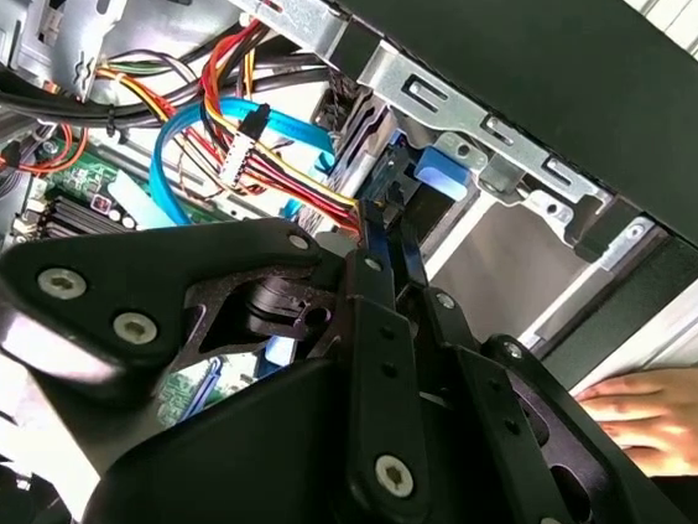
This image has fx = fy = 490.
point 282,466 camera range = 6.7 cm
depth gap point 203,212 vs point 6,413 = 24.7 cm
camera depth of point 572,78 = 12.6 cm
